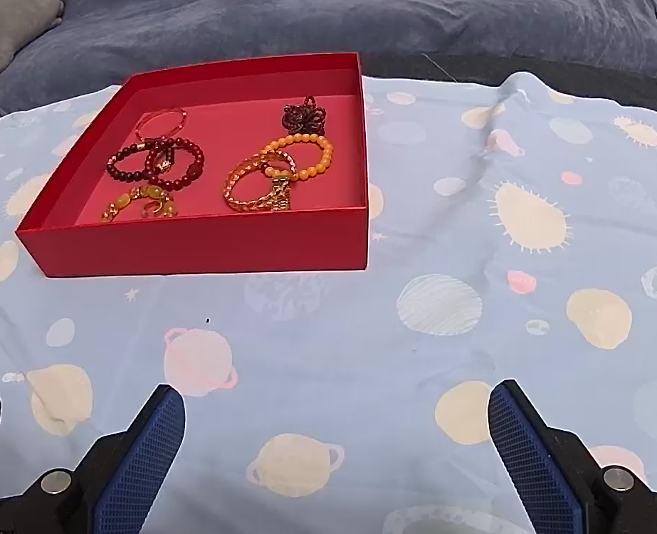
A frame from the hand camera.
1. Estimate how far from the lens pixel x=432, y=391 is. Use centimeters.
21.1
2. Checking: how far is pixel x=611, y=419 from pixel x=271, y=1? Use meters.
0.985
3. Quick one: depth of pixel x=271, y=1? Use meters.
0.853
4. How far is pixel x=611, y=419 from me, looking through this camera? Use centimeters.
18.7
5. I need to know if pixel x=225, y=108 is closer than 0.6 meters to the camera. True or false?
True
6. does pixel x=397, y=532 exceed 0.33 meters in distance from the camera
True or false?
False
